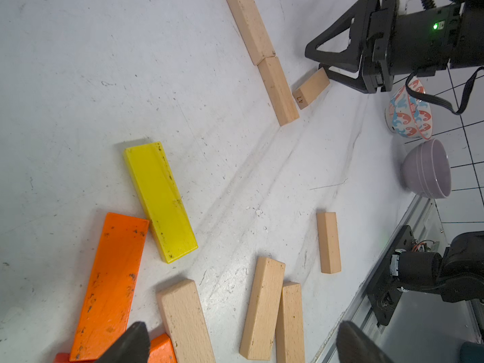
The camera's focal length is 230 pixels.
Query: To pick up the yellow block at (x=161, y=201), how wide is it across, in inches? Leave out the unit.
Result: 1.2
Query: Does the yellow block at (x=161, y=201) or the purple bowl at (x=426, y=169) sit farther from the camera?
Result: purple bowl
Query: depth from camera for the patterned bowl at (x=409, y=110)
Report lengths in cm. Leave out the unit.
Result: 42.8
